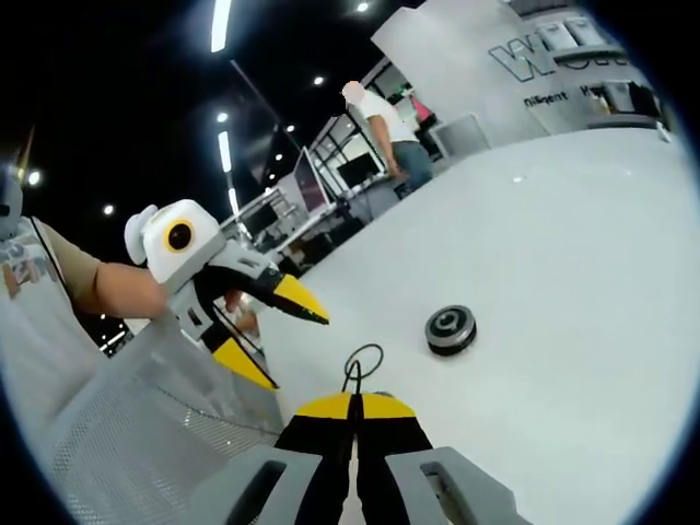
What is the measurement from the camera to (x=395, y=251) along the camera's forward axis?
16.47 inches

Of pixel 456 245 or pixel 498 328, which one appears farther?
pixel 456 245

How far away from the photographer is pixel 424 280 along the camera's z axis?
0.280 m

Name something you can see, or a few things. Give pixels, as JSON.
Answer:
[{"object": "thin black rubber ring", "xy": [363, 359]}]

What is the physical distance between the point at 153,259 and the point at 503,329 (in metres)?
0.279

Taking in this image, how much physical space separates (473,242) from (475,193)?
0.247 meters

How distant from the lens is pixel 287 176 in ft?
13.943

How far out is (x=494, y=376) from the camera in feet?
0.405

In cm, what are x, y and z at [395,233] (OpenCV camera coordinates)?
(9.8, -10.1, 51.5)

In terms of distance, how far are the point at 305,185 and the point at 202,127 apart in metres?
2.267

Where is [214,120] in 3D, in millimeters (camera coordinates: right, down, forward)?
(-1598, -1826, 1871)

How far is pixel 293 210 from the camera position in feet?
13.674

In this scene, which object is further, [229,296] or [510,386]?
[229,296]

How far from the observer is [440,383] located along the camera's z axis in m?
0.147

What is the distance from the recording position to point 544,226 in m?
0.210

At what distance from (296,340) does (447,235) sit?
0.953ft

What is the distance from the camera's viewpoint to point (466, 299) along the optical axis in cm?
20.6

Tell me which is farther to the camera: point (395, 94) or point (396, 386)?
point (395, 94)
